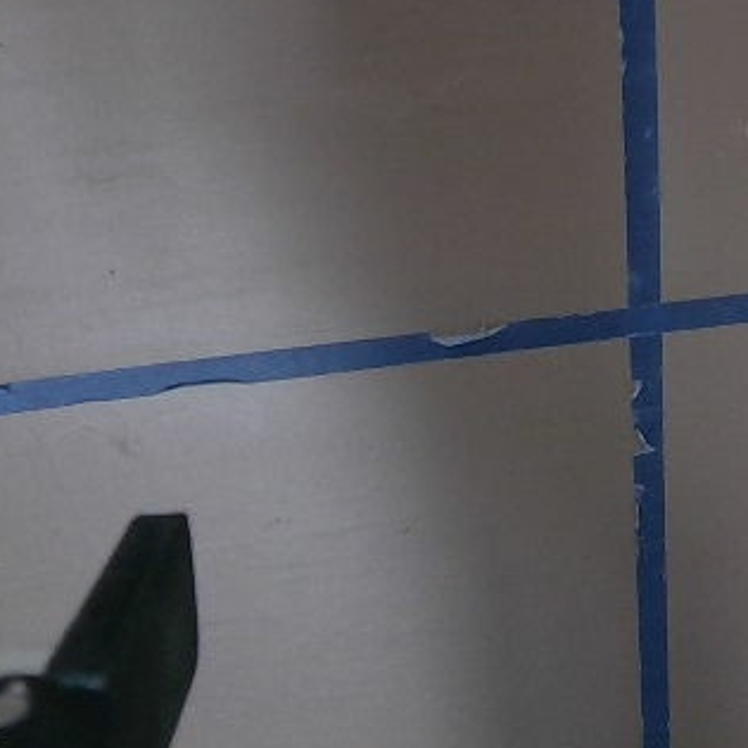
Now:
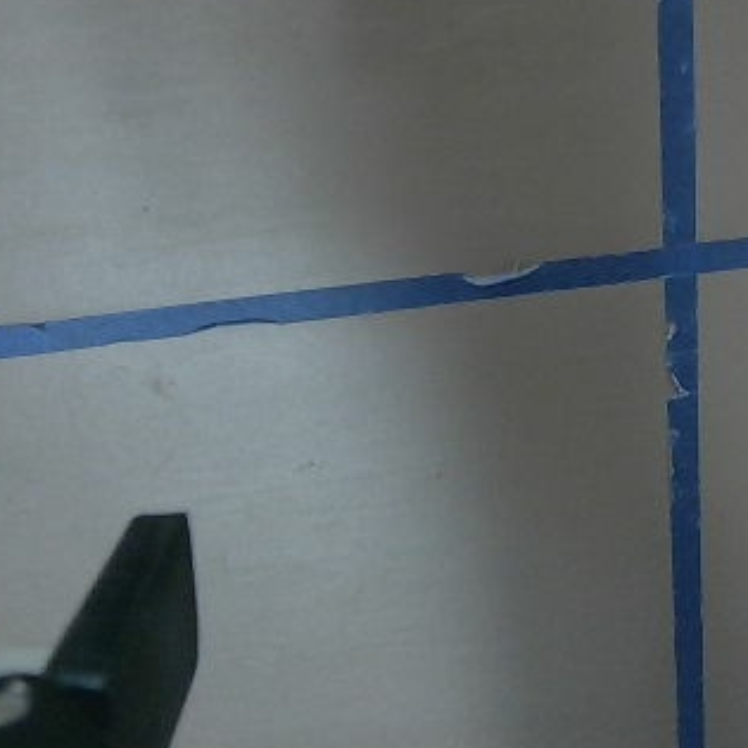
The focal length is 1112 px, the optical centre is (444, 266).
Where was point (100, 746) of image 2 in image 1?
on the gripper
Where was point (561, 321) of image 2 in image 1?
[527, 380]
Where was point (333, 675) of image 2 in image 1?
[301, 727]
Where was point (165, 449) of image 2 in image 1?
[131, 507]
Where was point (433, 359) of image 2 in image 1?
[400, 418]
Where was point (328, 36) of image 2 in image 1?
[295, 103]
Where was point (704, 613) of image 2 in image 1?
[669, 663]
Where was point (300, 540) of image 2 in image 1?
[267, 595]
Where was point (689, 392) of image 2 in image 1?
[655, 448]
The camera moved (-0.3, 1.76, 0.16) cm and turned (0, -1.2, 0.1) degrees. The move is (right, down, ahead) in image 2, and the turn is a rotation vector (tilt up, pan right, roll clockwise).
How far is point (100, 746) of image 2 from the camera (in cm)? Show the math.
Match in image 1: it moves with the camera, so can't triangulate
Estimated depth ≈ 9.5 cm
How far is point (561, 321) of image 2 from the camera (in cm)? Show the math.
Match in image 1: (527, 380)
Lens distortion: small
With the camera's turn undone = (527, 380) rotated by (0, 1.2, -0.1) degrees = (551, 380)
Disparity in y = 380 − 321 = 59 px
Pixels from centre = 380 − 266 = 114 px
Depth = (focal length × move down − pixels from centre × move ahead) / disparity = (1112 × 1.76 − 114 × 0.16) / 59 = (1957.12 − 18.24) / 59 = 1938.88 / 59 = 32.9 cm
